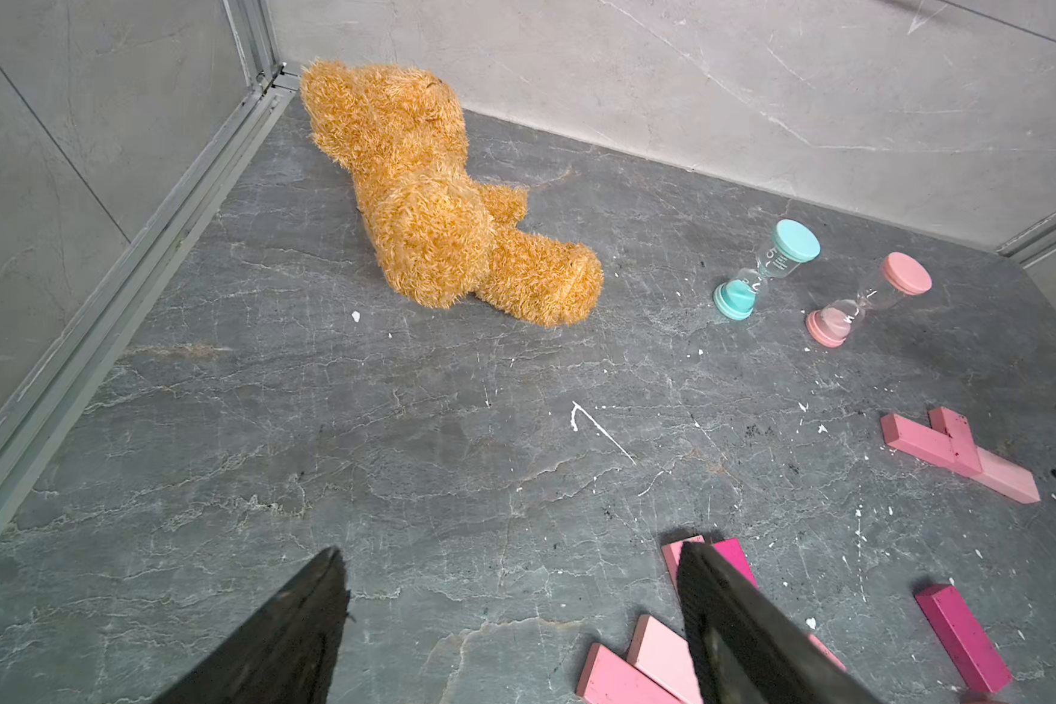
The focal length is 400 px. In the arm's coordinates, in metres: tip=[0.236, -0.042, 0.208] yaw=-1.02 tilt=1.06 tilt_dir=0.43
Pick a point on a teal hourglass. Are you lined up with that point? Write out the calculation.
Teal hourglass: pixel (766, 268)
Where the gripper would land if lowered vertically: (455, 610)
Gap right in the picture ≈ 0.274 m
Gap up in the picture ≈ 0.263 m
Picture right, in the arm's axes = (cos(yaw), sin(yaw)) = (cos(-1.02), sin(-1.02)) = (0.523, -0.852)
Picture up, in the arm's axes = (-sin(yaw), cos(yaw)) = (0.852, 0.523)
Move = gap right × picture right + gap up × picture up = 0.274 × (0.523, -0.852) + 0.263 × (0.852, 0.523) = (0.367, -0.096) m
Target = tip + move = (0.236, -0.042) + (0.367, -0.096) = (0.603, -0.138) m
Length of the move = √(0.367² + (-0.096)²) = 0.379 m
Lined up (within 0.02 m)? 0.379 ≥ 0.02, so no
